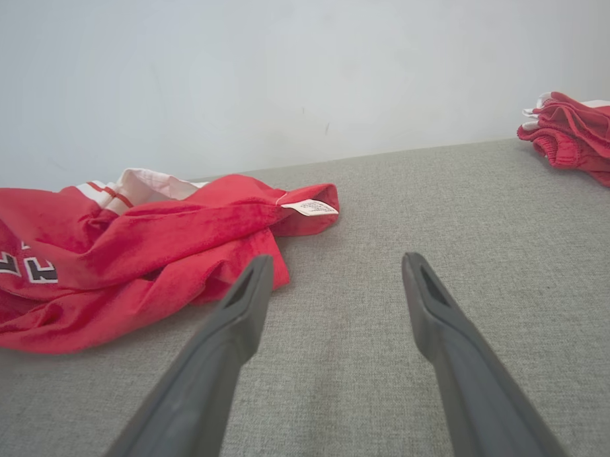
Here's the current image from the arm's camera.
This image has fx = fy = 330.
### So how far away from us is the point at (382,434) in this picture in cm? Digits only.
13.4

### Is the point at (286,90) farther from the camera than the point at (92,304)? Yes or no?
Yes

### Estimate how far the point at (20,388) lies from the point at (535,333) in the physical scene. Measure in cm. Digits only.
31.4

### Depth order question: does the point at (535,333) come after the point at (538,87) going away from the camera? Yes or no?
No

